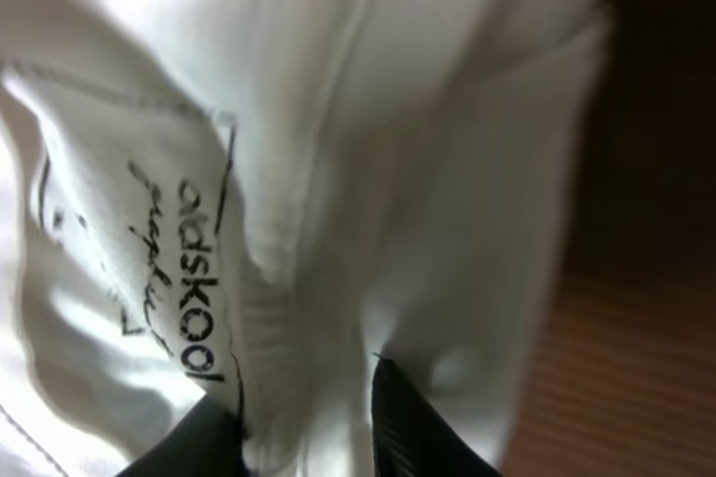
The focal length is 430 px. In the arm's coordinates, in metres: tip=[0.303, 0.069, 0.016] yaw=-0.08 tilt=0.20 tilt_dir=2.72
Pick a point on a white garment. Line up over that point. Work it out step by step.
White garment: at (387, 107)
Spot straight below the gripper: (316, 382)
Gap right in the picture ≈ 0.012 m
Gap up in the picture ≈ 0.060 m
Picture right, in the arm's axes = (cos(yaw), sin(yaw)) = (cos(-0.08), sin(-0.08)) = (0.997, -0.080)
Picture up, in the arm's axes = (-sin(yaw), cos(yaw)) = (0.080, 0.997)
Move = gap right × picture right + gap up × picture up = 0.012 × (0.997, -0.080) + 0.060 × (0.080, 0.997) = (0.017, 0.059) m
Goal = tip + move = (0.303, 0.069) + (0.017, 0.059) = (0.320, 0.128) m
Length of the move = √(0.017² + 0.059²) = 0.061 m
Lined up before the move (within 0.02 m)? 0.061 ≥ 0.02, so no
